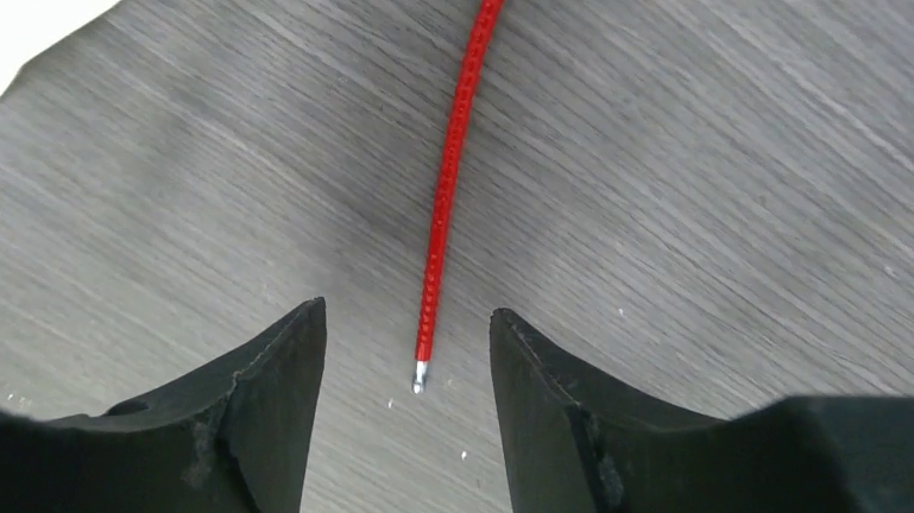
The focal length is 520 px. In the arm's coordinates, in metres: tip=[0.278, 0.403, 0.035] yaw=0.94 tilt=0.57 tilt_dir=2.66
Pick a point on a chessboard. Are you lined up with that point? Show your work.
Chessboard: at (7, 27)
Where the gripper would land: (409, 288)
Offset right in the image ≈ -0.118 m
Offset up in the image ≈ 0.079 m
Image right, in the arm's axes = (cos(yaw), sin(yaw)) = (cos(0.94), sin(0.94)) = (0.590, 0.808)
Image up, in the arm's axes = (-sin(yaw), cos(yaw)) = (-0.808, 0.590)
Move = offset right × image right + offset up × image up = -0.118 × (0.590, 0.808) + 0.079 × (-0.808, 0.590) = (-0.133, -0.049) m
Target = tip + move = (0.278, 0.403) + (-0.133, -0.049) = (0.145, 0.354) m
Length of the move = √((-0.133)² + (-0.049)²) = 0.142 m
Lined up (within 0.02 m)? 0.142 ≥ 0.02, so no
